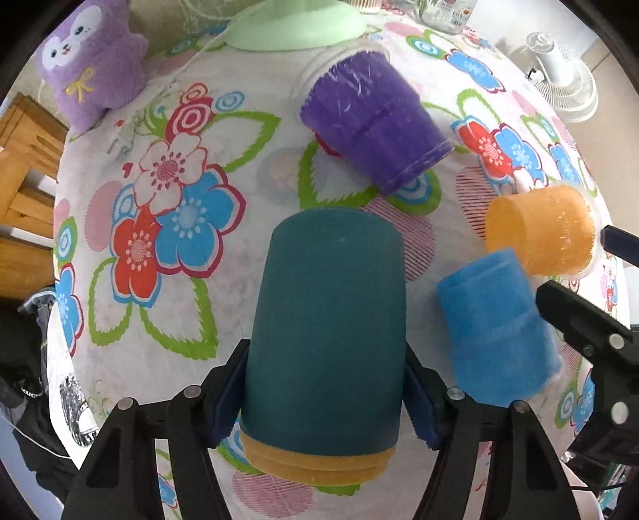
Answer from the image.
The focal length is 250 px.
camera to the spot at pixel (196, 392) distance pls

72 mm.

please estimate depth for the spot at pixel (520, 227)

106 mm.

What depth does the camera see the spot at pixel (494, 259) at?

99 mm.

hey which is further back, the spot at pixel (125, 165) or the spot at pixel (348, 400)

The spot at pixel (125, 165).

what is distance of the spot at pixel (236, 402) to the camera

82 mm.

